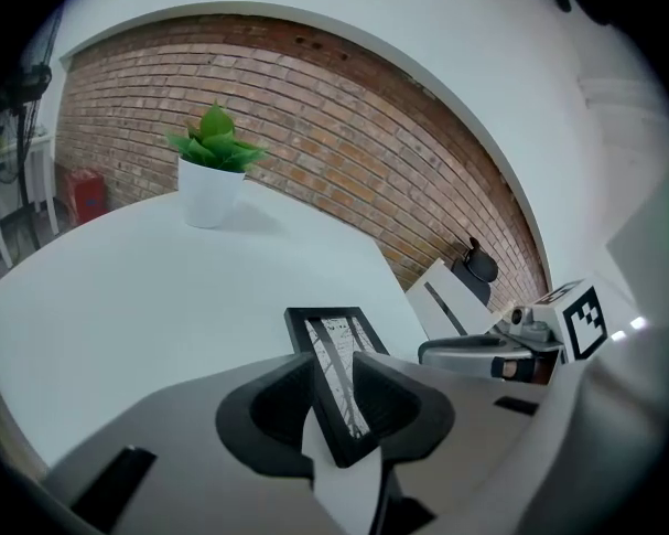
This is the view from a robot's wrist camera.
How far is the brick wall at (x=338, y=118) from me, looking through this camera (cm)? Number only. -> 51.7
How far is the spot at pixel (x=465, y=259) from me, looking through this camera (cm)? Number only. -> 76.2
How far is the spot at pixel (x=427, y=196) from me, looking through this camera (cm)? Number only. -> 69.0
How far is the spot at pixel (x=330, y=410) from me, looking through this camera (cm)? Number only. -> 11.3
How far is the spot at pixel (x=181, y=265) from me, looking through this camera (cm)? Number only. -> 15.8
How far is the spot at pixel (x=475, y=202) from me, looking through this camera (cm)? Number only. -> 70.2
